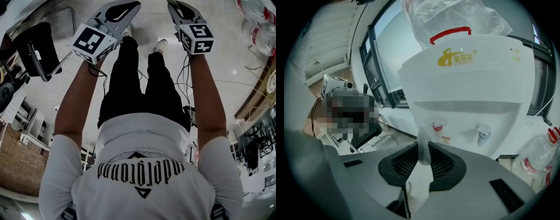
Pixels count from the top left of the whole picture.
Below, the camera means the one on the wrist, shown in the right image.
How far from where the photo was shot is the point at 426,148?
9.4 cm

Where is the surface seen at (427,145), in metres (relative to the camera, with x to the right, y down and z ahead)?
(0.007, 0.056, 0.095)

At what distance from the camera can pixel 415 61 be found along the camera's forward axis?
0.11 m

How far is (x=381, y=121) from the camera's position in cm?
138.6

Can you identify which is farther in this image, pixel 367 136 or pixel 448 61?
pixel 367 136

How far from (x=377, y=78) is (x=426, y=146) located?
6.271 ft

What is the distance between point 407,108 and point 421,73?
1134mm

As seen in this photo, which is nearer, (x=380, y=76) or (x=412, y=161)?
(x=412, y=161)

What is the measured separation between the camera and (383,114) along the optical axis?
1283 mm

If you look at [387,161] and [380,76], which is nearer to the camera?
[387,161]

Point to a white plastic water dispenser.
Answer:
(469, 85)

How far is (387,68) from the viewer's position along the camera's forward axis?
41.30 inches

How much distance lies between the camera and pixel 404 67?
131 millimetres

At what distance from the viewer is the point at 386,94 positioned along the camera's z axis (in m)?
1.30

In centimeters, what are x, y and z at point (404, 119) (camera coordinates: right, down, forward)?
(-26.2, 13.9, 89.2)

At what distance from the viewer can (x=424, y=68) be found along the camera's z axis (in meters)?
0.11

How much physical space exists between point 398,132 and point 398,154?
4.217 ft

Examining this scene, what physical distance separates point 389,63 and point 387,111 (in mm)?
1002
